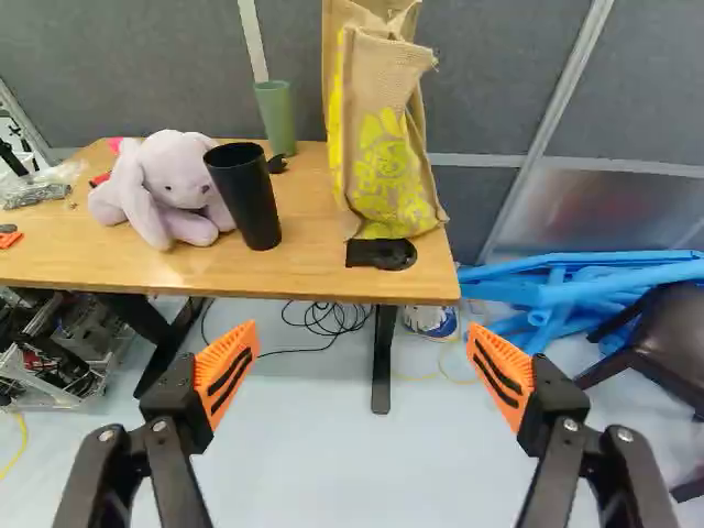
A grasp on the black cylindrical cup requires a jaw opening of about 7.5 cm.
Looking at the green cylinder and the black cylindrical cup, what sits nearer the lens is the black cylindrical cup.
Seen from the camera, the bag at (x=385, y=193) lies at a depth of 41.8 cm.
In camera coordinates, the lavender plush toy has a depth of 41.3 cm.
